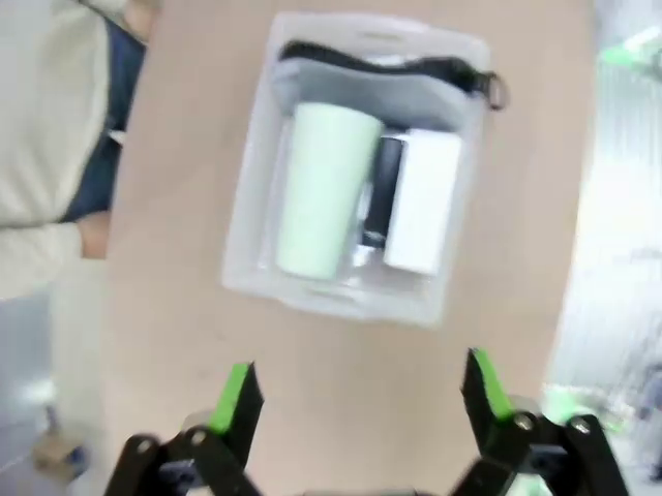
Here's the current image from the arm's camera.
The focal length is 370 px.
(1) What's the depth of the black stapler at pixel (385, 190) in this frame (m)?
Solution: 0.355 metres
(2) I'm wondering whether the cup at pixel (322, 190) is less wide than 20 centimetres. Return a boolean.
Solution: true
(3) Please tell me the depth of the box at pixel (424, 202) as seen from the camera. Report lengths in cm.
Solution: 33.6 centimetres
